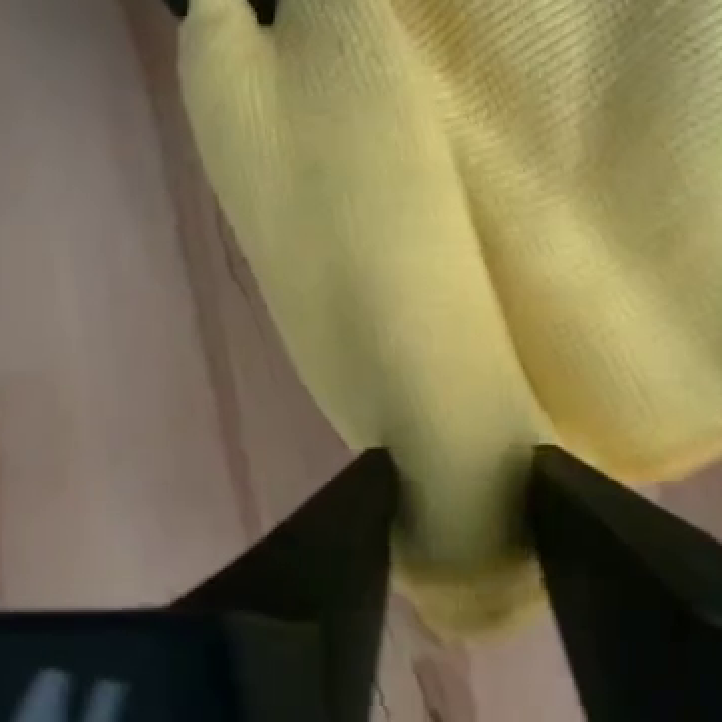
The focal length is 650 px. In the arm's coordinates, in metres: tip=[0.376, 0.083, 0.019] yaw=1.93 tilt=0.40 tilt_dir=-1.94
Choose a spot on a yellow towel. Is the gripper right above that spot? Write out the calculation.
Yellow towel: pixel (592, 233)
Where the gripper would land: (462, 473)
Gap right in the picture: about 0.019 m
Gap up in the picture: about 0.040 m
Picture right, in the arm's axes = (cos(yaw), sin(yaw)) = (cos(1.93), sin(1.93)) = (-0.352, 0.936)
Picture up, in the arm's axes = (-sin(yaw), cos(yaw)) = (-0.936, -0.352)
Move = gap right * picture right + gap up * picture up = 0.019 * (-0.352, 0.936) + 0.040 * (-0.936, -0.352) = (-0.044, 0.004) m
Target = tip + move = (0.376, 0.083) + (-0.044, 0.004) = (0.332, 0.087) m
Distance to move = sqrt((-0.044)^2 + 0.004^2) = 0.044 m
Lined up (within 0.02 m)? 0.044 >= 0.02, so no
